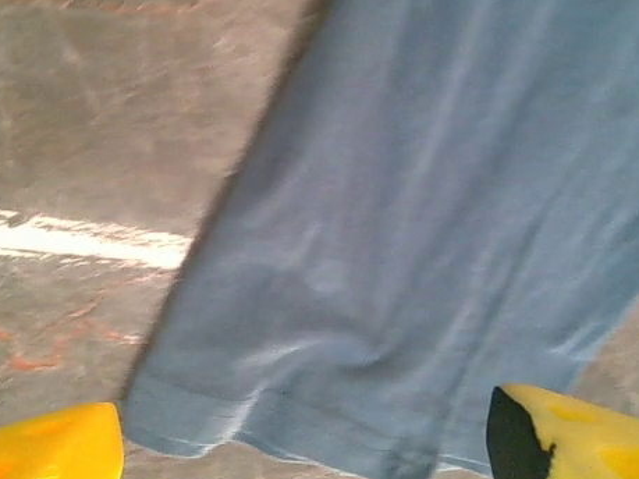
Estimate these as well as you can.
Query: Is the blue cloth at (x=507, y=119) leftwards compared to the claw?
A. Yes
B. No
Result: B
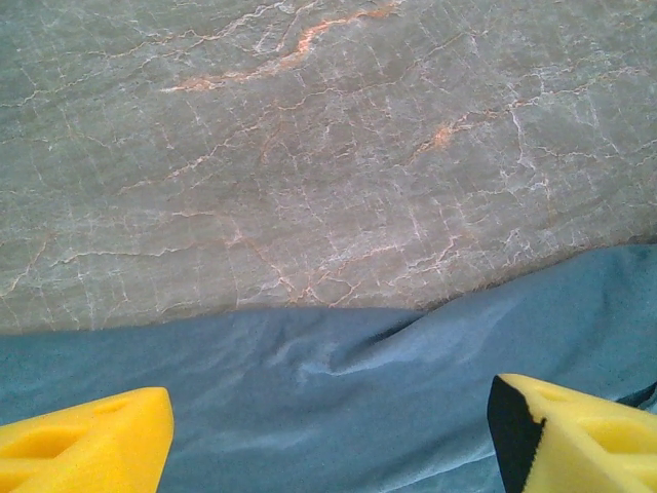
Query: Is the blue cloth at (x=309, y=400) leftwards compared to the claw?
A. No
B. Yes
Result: B
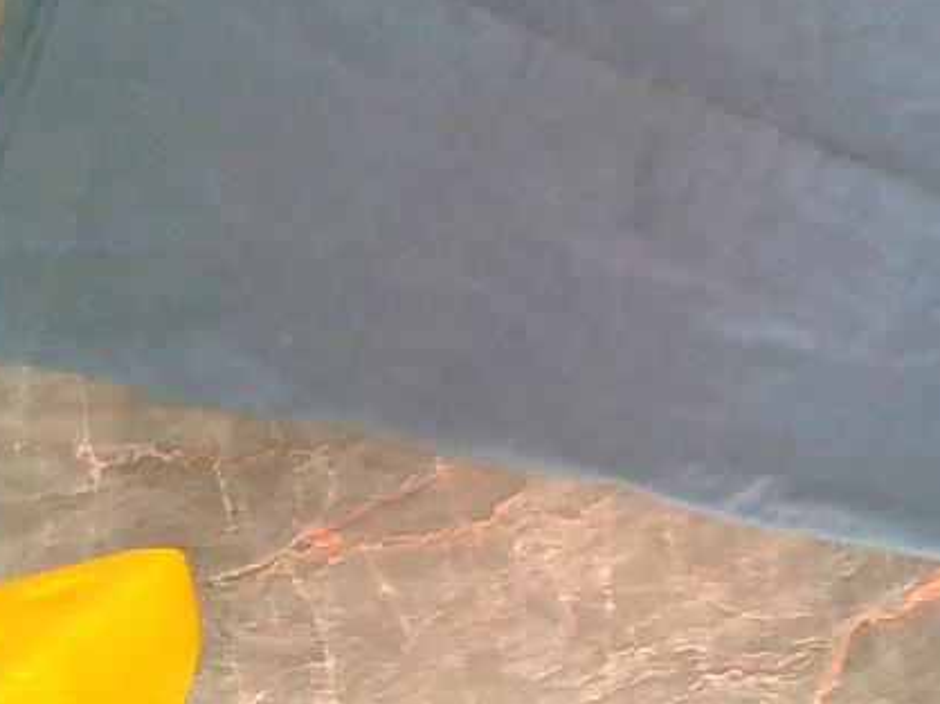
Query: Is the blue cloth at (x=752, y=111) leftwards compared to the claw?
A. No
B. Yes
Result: A
